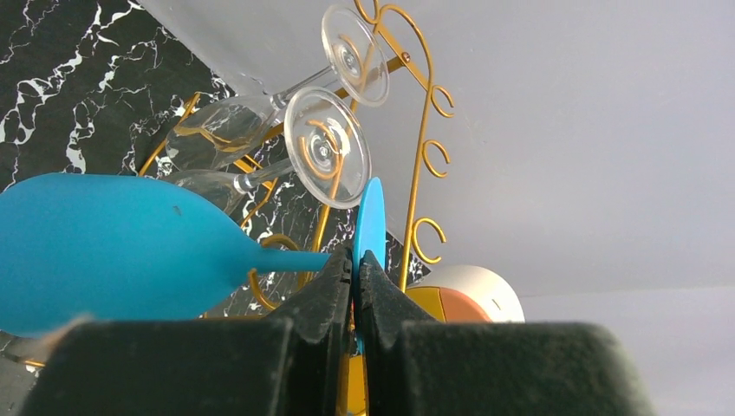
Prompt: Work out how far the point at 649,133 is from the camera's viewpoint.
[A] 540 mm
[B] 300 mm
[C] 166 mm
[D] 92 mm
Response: A

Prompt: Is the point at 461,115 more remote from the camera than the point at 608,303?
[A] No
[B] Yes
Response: A

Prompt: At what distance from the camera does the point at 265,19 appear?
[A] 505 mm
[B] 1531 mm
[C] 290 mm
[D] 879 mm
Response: A

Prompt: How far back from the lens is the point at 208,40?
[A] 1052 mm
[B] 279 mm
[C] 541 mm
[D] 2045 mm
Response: C

